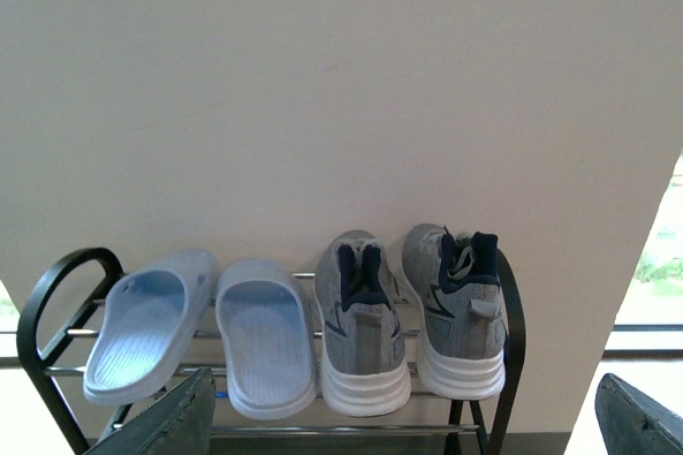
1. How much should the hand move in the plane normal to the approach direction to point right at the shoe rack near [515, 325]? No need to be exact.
Right: 13 cm; down: 18 cm.
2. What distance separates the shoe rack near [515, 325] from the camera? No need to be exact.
43 cm.
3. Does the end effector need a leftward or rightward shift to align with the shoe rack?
Right.
